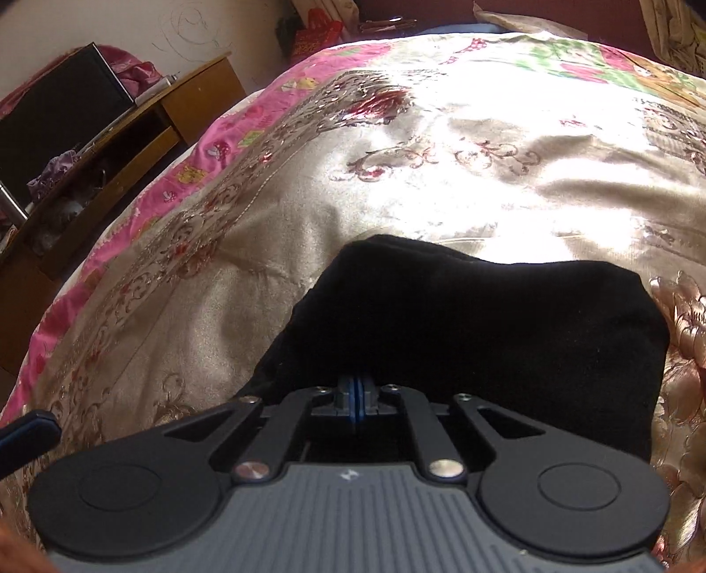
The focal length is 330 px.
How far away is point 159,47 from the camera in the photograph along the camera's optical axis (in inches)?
39.73

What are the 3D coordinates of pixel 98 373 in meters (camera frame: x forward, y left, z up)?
(0.275, 0.276, -0.084)

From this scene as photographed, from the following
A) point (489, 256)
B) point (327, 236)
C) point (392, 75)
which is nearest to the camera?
point (489, 256)

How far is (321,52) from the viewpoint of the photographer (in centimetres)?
78.1

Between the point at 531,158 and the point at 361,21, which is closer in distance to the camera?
the point at 531,158

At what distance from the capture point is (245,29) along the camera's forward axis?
52.84 inches

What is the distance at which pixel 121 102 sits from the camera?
2.912 feet

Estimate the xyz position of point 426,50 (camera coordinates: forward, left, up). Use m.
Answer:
(0.578, -0.172, 0.561)

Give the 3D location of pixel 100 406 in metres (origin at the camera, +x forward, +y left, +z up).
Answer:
(0.243, 0.247, -0.108)

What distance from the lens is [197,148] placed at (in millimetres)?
536

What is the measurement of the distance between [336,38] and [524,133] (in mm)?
1575

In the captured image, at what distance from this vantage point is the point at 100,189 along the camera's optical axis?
2.443 ft

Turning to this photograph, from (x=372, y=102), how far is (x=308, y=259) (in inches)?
11.96

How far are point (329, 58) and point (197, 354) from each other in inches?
32.17

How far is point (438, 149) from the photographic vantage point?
0.290 metres

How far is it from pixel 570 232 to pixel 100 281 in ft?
1.858

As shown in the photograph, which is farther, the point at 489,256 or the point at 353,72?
the point at 353,72

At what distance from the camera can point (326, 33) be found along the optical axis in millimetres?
1323

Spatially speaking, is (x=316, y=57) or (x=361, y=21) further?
(x=361, y=21)

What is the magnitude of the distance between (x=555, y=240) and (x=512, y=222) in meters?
0.036

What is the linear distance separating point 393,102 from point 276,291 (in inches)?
12.67

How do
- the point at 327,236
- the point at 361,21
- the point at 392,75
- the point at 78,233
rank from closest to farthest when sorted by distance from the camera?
the point at 327,236 → the point at 392,75 → the point at 78,233 → the point at 361,21

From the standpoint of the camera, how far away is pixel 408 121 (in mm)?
337
